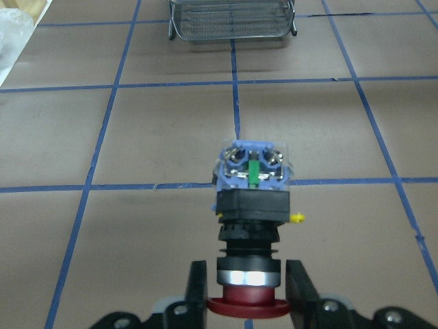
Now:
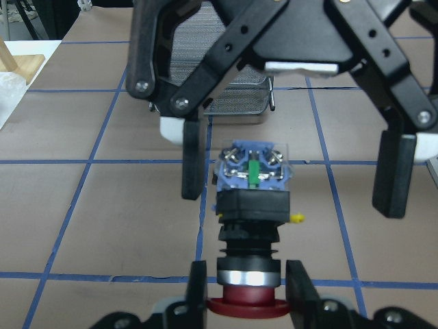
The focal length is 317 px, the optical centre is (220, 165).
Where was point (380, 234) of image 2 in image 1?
[414, 138]
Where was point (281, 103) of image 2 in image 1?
[302, 28]
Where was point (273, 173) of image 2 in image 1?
moved
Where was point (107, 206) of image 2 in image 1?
[140, 125]
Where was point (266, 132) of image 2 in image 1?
[290, 55]
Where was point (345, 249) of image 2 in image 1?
[383, 152]
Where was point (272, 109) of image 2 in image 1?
[294, 34]
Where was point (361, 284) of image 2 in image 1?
[401, 180]
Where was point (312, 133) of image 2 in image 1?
[337, 54]
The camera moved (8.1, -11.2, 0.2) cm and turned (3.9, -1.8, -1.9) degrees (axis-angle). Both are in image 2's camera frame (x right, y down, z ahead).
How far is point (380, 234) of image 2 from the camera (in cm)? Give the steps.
Same point in image 1: (414, 138)
Lens distortion: small
With the camera's turn undone = (414, 138) rotated by (-3.9, 1.8, 1.9) degrees = (428, 166)
Disparity in y = 166 - 234 = -68 px
Pixels from centre = 166 - 165 = 1 px
Depth = (focal length × move down - pixels from centre × move ahead) / disparity = (317 × (-11.2) - 1 × 0.2) / (-68) = (-3550.4 - 0.2) / (-68) = -3550.6 / (-68) = 52.2 cm
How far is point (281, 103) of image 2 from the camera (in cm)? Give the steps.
Same point in image 1: (302, 28)
Lens distortion: small
With the camera's turn undone = (302, 28) rotated by (-3.9, 1.8, 1.9) degrees = (314, 55)
Disparity in y = 55 - 103 = -48 px
Pixels from centre = 55 - 165 = -110 px
Depth = (focal length × move down - pixels from centre × move ahead) / disparity = (317 × (-11.2) - (-110) × 0.2) / (-48) = (-3550.4 - (-22)) / (-48) = -3528.4 / (-48) = 73.5 cm
